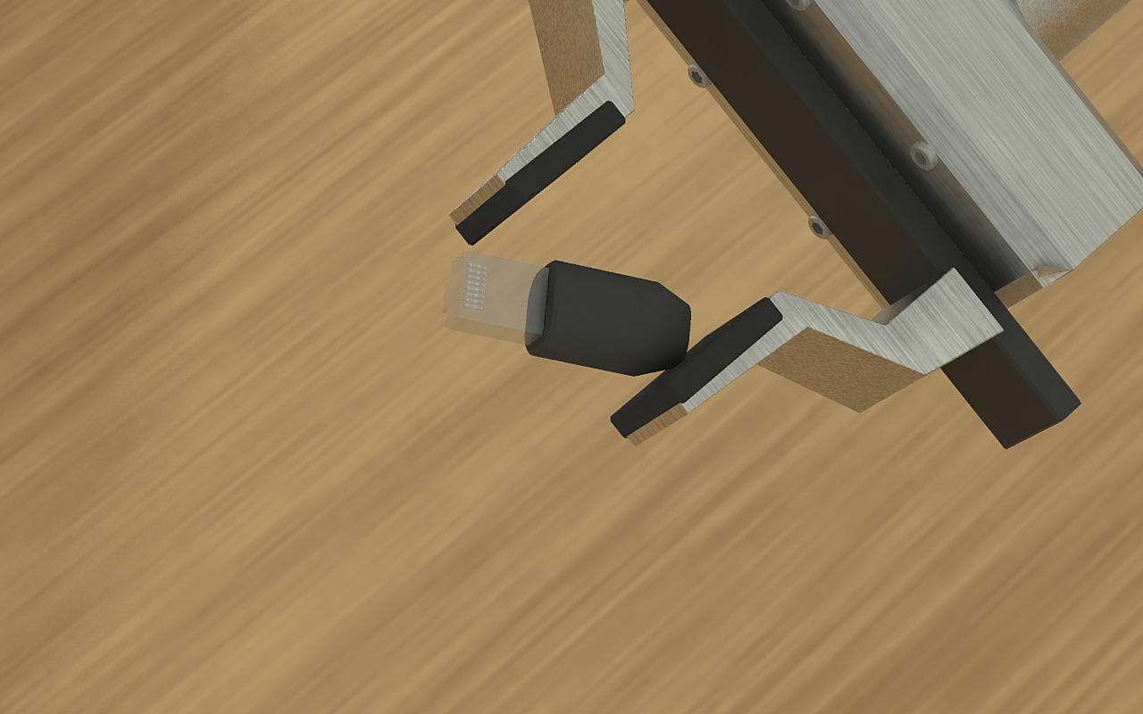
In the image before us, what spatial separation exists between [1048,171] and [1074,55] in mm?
178

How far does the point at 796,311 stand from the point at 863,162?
31mm

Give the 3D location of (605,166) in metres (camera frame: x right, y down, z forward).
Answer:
(0.007, -0.039, 0.811)

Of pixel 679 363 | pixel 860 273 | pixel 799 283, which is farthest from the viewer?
pixel 799 283

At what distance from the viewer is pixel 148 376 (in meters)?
0.774

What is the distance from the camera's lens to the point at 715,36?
0.669 meters

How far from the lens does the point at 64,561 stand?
741 millimetres

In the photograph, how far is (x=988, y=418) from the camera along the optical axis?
0.679 meters

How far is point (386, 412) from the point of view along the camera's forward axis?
765mm

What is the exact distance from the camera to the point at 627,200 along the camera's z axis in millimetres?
804

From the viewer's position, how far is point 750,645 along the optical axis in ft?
2.370

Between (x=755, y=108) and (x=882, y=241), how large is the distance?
0.032 meters

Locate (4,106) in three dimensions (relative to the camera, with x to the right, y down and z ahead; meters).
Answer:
(-0.120, -0.053, 0.829)

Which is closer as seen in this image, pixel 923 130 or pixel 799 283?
pixel 923 130

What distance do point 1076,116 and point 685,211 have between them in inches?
6.03

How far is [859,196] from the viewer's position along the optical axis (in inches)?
26.26

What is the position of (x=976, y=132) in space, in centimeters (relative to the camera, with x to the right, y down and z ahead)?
(6.7, -3.7, 65.3)

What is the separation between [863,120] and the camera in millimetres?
663

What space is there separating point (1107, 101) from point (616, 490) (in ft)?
0.484

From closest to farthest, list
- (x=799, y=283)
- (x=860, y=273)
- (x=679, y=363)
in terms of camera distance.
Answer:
(x=679, y=363) < (x=860, y=273) < (x=799, y=283)

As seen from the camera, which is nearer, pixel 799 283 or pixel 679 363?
pixel 679 363

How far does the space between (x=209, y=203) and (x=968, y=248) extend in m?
0.202
